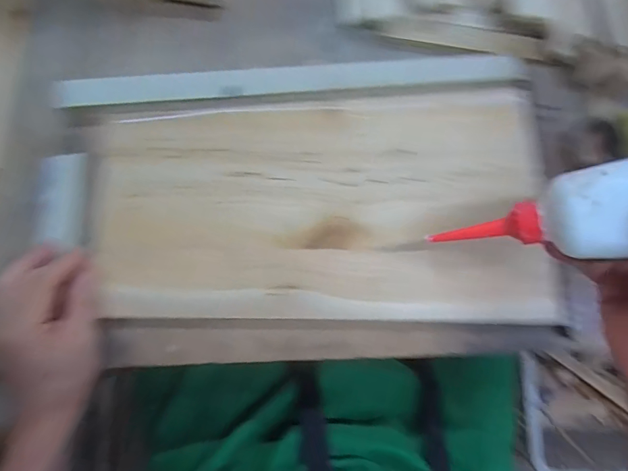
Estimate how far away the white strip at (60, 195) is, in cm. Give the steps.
Opposite edges: (70, 153), (61, 248)
Physical size ≈ 8.8 cm
Size in the image = √((70 - 61)² + (248 - 153)²) = 95 px
Focal length ≈ 400 px
Depth = focal length × physical size / size in the image = 400 × 8.8 / 95 = 37.1 cm
